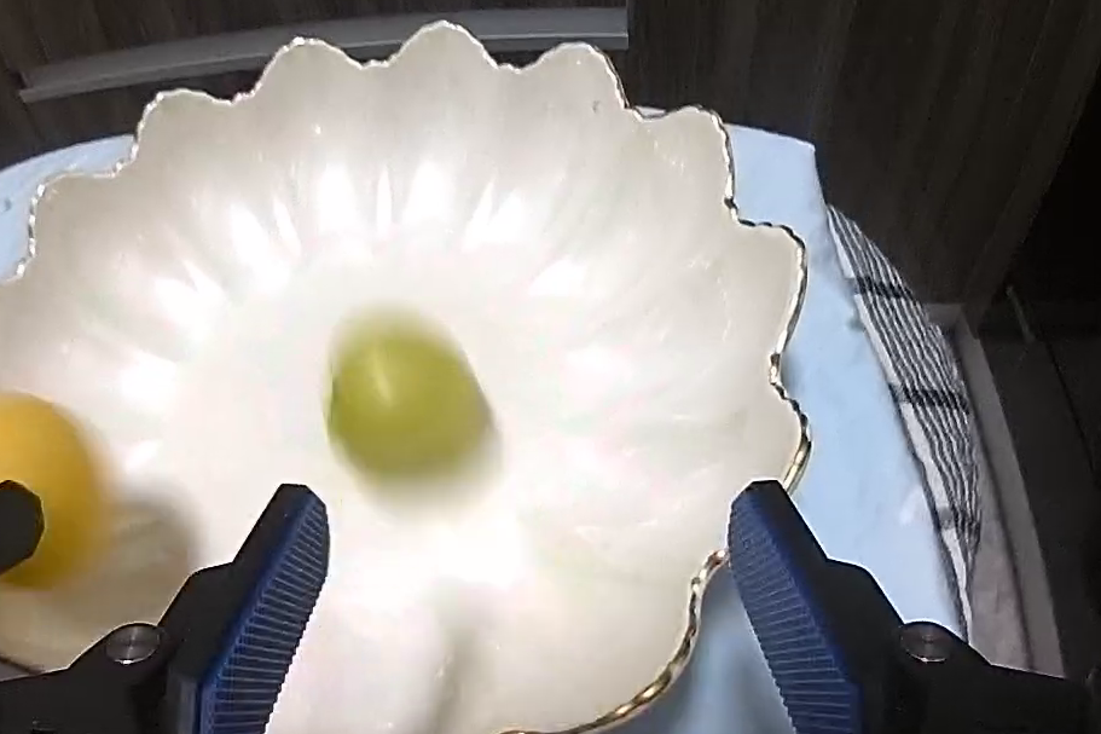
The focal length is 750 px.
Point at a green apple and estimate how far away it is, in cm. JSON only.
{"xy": [403, 397], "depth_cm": 21.2}
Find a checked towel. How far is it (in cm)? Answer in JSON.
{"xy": [904, 360], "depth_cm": 25.4}
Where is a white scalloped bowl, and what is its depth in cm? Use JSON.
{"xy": [638, 191], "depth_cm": 25.6}
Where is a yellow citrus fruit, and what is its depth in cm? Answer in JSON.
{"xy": [16, 463], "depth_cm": 15.0}
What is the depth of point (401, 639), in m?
0.197
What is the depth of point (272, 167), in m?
0.299
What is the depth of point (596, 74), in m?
0.269
